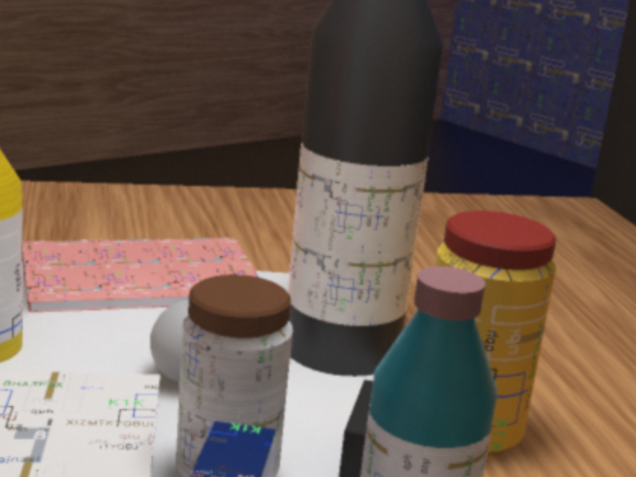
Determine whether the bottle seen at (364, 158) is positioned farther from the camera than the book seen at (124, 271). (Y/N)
N
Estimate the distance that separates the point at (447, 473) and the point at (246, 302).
~150 mm
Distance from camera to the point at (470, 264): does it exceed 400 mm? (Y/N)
Y
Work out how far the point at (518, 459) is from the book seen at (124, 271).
~363 mm
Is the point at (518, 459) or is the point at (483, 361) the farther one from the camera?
The point at (518, 459)
